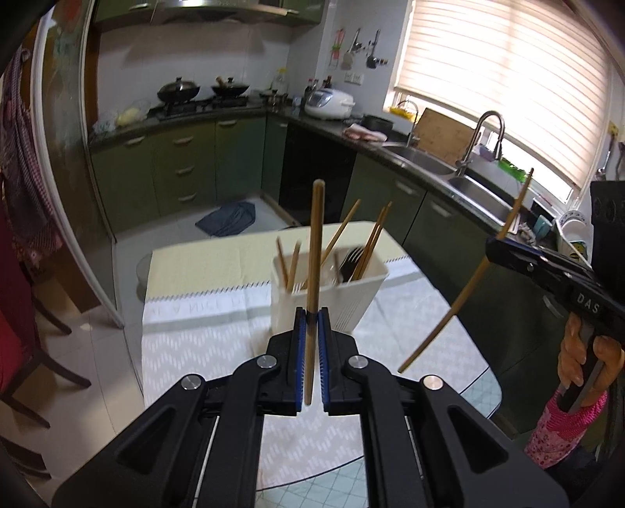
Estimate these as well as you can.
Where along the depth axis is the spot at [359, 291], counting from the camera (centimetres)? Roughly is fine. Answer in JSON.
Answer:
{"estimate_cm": 29}
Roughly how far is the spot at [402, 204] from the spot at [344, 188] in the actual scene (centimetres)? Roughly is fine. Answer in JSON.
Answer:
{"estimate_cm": 35}
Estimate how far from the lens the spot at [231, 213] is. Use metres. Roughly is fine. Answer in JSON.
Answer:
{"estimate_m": 1.80}
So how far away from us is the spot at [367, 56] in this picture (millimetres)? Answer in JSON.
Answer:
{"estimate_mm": 1271}
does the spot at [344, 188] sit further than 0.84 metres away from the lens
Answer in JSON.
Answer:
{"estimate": true}
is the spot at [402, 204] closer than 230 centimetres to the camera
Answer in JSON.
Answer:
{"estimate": true}
